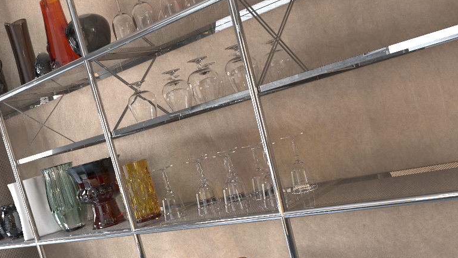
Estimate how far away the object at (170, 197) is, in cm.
173.6
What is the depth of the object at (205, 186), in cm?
183.4
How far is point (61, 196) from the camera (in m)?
2.034
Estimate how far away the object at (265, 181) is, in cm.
148.5
